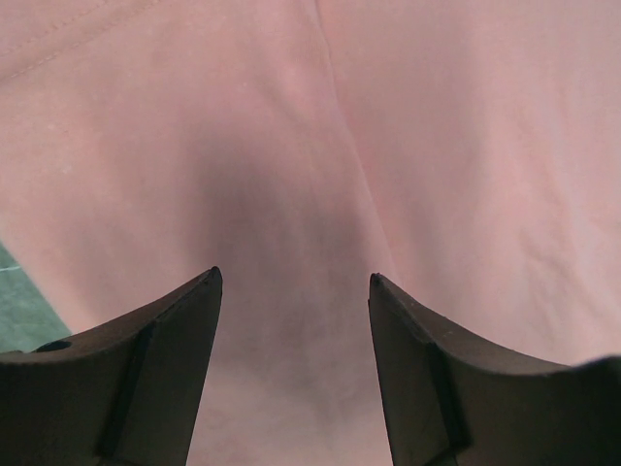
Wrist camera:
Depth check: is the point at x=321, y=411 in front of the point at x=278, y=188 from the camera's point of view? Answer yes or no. no
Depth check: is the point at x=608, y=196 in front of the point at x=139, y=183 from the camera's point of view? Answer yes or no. no
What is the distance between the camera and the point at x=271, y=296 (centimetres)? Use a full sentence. Along the camera's viewing axis, the point at x=271, y=296 is 17.0 centimeters out.
